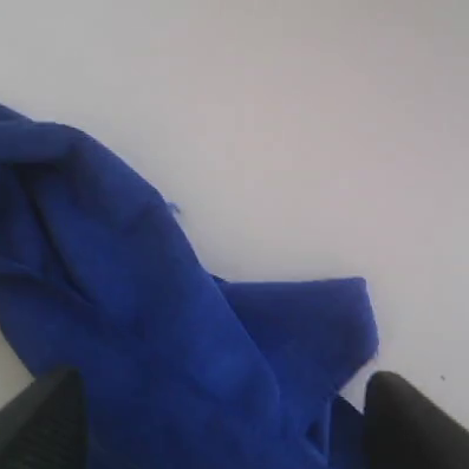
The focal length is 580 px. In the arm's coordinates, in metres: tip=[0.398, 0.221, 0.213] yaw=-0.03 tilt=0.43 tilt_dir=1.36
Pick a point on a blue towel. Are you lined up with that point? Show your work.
Blue towel: at (227, 461)
Spot straight below the gripper: (185, 346)
Offset right in the image ≈ 0.022 m
Offset up in the image ≈ -0.054 m
Image right, in the arm's axes = (cos(yaw), sin(yaw)) = (cos(-0.03), sin(-0.03)) = (1.000, -0.030)
Image up, in the arm's axes = (-sin(yaw), cos(yaw)) = (0.030, 1.000)
Move = offset right × image right + offset up × image up = 0.022 × (1.000, -0.030) + (-0.054) × (0.030, 1.000) = (0.020, -0.055) m
Goal = tip + move = (0.398, 0.221) + (0.020, -0.055) = (0.418, 0.166) m
Distance to move = √(0.020² + (-0.055)²) = 0.059 m
Lined up (within 0.02 m)? 0.059 ≥ 0.02, so no
